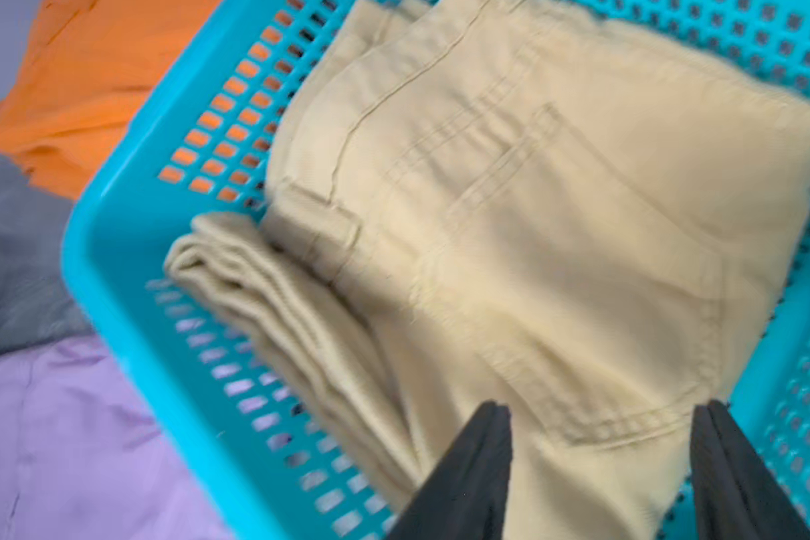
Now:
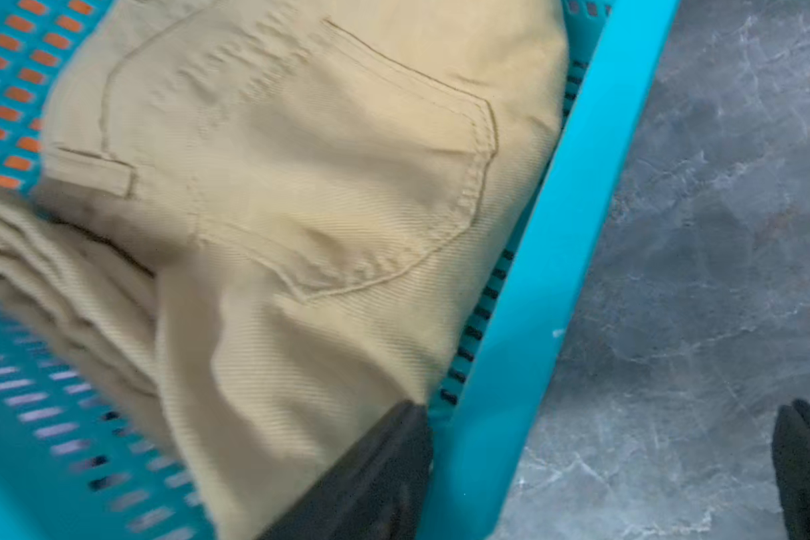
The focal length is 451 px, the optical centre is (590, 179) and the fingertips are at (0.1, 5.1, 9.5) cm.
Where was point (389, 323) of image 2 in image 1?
[641, 491]
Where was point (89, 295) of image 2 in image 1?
[346, 368]
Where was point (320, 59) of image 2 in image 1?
[542, 151]
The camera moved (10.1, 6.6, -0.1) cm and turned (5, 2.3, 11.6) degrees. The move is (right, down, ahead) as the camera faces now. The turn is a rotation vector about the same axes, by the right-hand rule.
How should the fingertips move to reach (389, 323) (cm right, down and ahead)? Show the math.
In image 1: (641, 491)
Lens distortion: small
Corrected for the turn = (641, 491) rotated by (-5, -2.3, -11.6) degrees = (695, 534)
Shift in x = 695 - 389 = 306 px
Pixels from centre = 695 - 590 = 105 px
Depth = (focal length · move right - pixels from centre · move ahead) / shift = (451 · 10.1 - 105 · (-0.1)) / 306 = (4555.1 - (-10.5)) / 306 = 4565.6 / 306 = 14.9 cm
Right of the camera ≈ -6.7 cm
Down from the camera ≈ 4.4 cm
Offset = (right, down, depth) - fingertips = (-6.7, 4.4, 14.9) - (0.1, 5.1, 9.5) = (-6.8, -0.7, 5.4) cm
Would closing now pinch that exact spot? no
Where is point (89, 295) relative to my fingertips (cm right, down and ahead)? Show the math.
In image 1: (346, 368)
Lens distortion: small
Corrected for the turn = (346, 368) rotated by (-5, -2.3, -11.6) degrees = (360, 472)
Shift in x = 360 - 89 = 271 px
Pixels from centre = 360 - 590 = -230 px
Depth = (focal length · move right - pixels from centre · move ahead) / shift = (451 · 10.1 - (-230) · (-0.1)) / 271 = (4555.1 - 23) / 271 = 4532.1 / 271 = 16.7 cm
Right of the camera ≈ -18.7 cm
Down from the camera ≈ 4.1 cm
Offset = (right, down, depth) - fingertips = (-18.7, 4.1, 16.7) - (0.1, 5.1, 9.5) = (-18.8, -1.0, 7.2) cm
Would closing now pinch that exact spot? no
